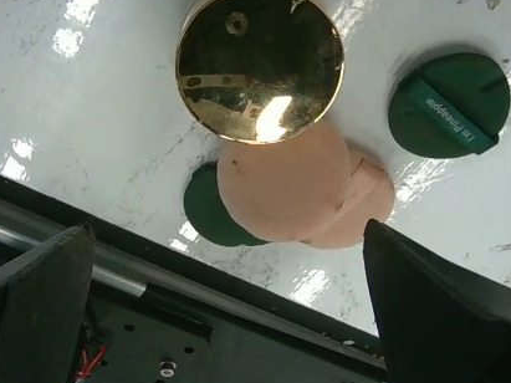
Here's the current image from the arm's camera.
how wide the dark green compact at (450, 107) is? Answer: around 5.1 cm
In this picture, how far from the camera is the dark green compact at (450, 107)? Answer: around 20.6 cm
